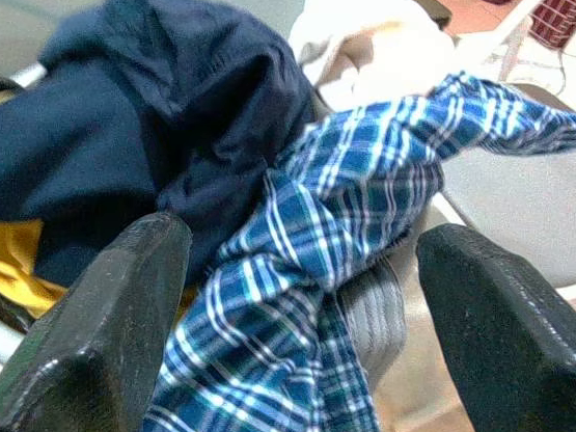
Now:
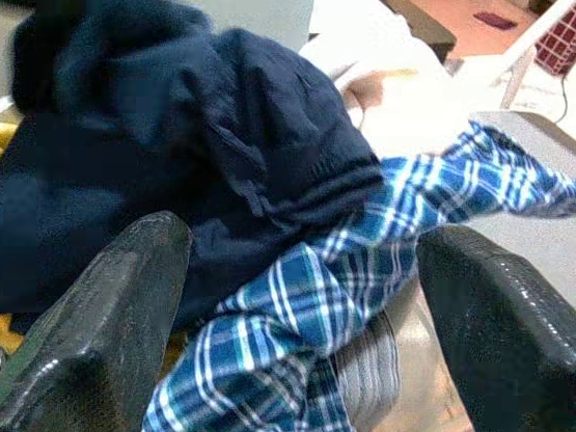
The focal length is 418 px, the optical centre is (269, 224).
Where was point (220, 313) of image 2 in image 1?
[226, 258]
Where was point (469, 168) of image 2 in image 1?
[454, 104]
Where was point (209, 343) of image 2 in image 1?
[218, 285]
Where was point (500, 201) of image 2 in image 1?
[487, 131]
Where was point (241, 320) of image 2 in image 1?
[246, 261]
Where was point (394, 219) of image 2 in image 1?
[382, 153]
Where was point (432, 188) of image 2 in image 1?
[416, 123]
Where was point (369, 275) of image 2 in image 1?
[365, 212]
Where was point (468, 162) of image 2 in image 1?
[453, 99]
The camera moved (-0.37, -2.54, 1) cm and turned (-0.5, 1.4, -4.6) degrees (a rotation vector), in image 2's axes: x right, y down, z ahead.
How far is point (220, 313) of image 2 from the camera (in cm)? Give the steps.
Match in image 1: (226, 258)
Lens distortion: small
Without the rotation = (226, 258) rotated by (0.5, -1.4, 4.6) degrees = (213, 250)
Shift in y = 250 - 313 = -63 px
Pixels from centre = 250 - 224 = 26 px
Depth = (focal length · move down - pixels from centre · move ahead) / shift = (418 · (-2.54) - 26 · 1) / (-63) = (-1061.72 - 26) / (-63) = -1087.72 / (-63) = 17.3 cm
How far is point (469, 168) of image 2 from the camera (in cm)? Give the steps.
Match in image 1: (454, 104)
Lens distortion: small
Without the rotation = (454, 104) rotated by (0.5, -1.4, 4.6) degrees = (451, 116)
Shift in y = 116 - 168 = -52 px
Pixels from centre = 116 - 224 = -108 px
Depth = (focal length · move down - pixels from centre · move ahead) / shift = (418 · (-2.54) - (-108) · 1) / (-52) = (-1061.72 - (-108)) / (-52) = -953.72 / (-52) = 18.3 cm
